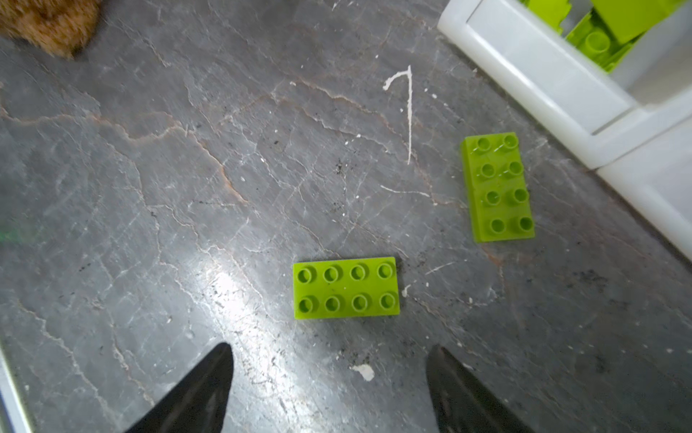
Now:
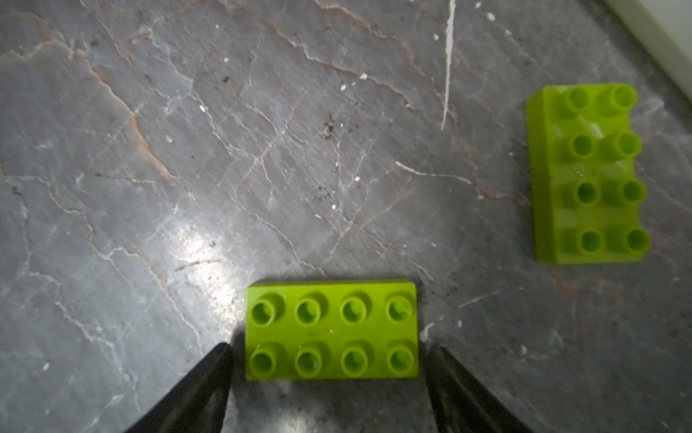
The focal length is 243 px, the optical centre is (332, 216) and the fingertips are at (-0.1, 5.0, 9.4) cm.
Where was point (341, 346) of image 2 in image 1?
[351, 295]
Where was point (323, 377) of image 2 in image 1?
[341, 314]
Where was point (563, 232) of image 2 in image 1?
[483, 222]
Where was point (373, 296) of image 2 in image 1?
[369, 265]
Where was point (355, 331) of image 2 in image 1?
[359, 286]
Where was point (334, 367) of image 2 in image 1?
[347, 308]
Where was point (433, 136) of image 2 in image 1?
[403, 168]
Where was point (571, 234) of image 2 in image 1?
[487, 222]
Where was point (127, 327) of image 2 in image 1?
[218, 294]
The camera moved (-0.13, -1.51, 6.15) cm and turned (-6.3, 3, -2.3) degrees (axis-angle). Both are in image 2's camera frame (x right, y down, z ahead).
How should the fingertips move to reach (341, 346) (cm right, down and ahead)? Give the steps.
Match in image 1: (351, 295)
Lens distortion: small
Without the rotation = (351, 295) rotated by (6.3, -3, 2.3) degrees = (335, 267)
Disparity in y = 267 - 346 = -79 px
Pixels from centre = 267 - 216 = 51 px
Depth = (focal length * move down - pixels from centre * move ahead) / disparity = (243 * (-1.51) - 51 * 6.15) / (-79) = (-366.93 - 313.65) / (-79) = -680.58 / (-79) = 8.6 cm
Right of the camera: about 0.3 cm
Down from the camera: about 4.3 cm
From the fingertips = (right, down, depth) - fingertips = (0.3, 4.3, 8.6) - (-0.1, 5.0, 9.4) = (0.4, -0.7, -0.8) cm
Would the fingertips close on that exact spot? maybe
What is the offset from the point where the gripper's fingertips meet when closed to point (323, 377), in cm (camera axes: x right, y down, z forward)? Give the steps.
Match in image 1: (341, 314)
Lens distortion: small
Without the rotation = (341, 314) rotated by (6.3, -3, 2.3) degrees = (325, 284)
Disparity in y = 284 - 377 = -93 px
Pixels from centre = 284 - 216 = 68 px
Depth = (focal length * move down - pixels from centre * move ahead) / disparity = (243 * (-1.51) - 68 * 6.15) / (-93) = (-366.93 - 418.2) / (-93) = -785.13 / (-93) = 8.4 cm
Right of the camera: about -0.3 cm
Down from the camera: about 5.2 cm
From the fingertips = (right, down, depth) - fingertips = (-0.3, 5.2, 8.4) - (-0.1, 5.0, 9.4) = (-0.2, 0.2, -1.0) cm
Would the fingertips close on that exact spot? yes
